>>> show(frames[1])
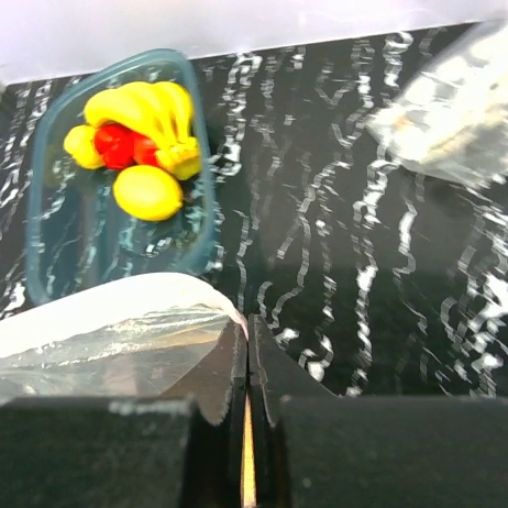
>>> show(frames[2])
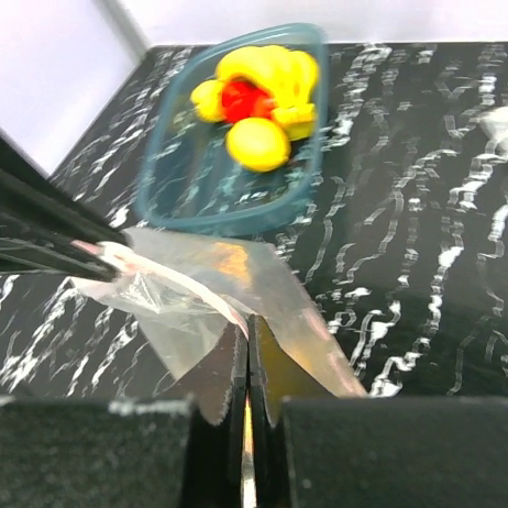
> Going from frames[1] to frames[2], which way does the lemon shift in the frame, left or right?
Right
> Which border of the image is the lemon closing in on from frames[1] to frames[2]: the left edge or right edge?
Right edge
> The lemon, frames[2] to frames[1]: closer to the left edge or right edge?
Left edge
